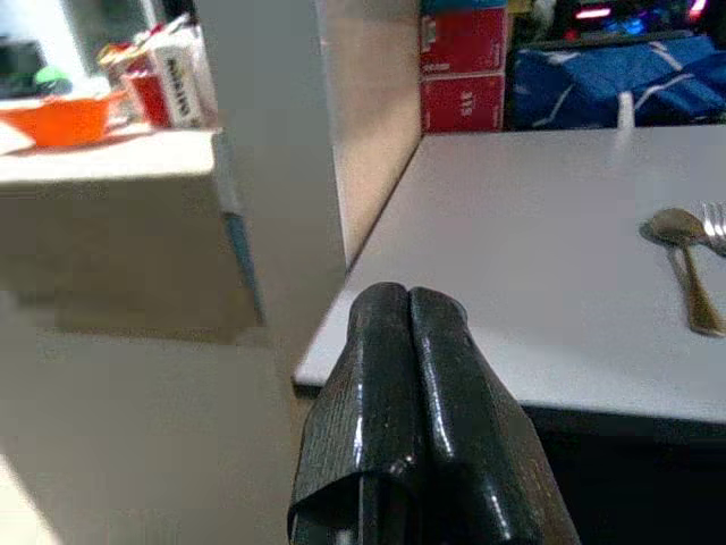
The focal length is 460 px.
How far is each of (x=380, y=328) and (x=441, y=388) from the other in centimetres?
1.6

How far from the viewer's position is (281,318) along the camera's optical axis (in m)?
0.425

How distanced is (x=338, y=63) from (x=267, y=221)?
0.136 metres

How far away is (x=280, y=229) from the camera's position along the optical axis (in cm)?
38.1

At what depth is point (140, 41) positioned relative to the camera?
0.627 m

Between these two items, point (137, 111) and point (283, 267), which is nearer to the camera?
point (283, 267)

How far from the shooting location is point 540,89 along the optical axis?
2.779 feet

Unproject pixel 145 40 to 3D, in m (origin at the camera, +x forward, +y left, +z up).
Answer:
(0.624, 0.303, 0.314)

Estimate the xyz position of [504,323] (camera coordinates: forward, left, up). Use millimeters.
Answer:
(302, -89, -34)

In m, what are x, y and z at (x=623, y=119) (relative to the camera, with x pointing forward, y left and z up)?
(0.788, -0.437, 0.260)

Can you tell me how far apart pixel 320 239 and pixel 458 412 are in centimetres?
32.5

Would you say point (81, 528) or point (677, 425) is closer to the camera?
point (677, 425)

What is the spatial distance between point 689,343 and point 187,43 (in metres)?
0.643

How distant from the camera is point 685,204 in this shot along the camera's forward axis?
0.451 metres

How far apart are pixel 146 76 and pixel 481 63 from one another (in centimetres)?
56.2

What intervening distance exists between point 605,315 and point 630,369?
0.054m

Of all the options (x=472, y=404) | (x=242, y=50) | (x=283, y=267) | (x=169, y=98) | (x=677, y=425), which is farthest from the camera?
(x=169, y=98)

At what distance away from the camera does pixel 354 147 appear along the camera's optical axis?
40.8 centimetres

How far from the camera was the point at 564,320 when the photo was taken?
0.299m

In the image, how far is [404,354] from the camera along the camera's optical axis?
0.071 m

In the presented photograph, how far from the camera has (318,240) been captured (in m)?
0.380

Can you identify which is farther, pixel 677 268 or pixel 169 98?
pixel 169 98

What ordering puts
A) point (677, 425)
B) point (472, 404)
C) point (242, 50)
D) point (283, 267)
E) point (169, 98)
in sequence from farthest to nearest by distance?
point (169, 98) > point (283, 267) > point (242, 50) > point (677, 425) > point (472, 404)
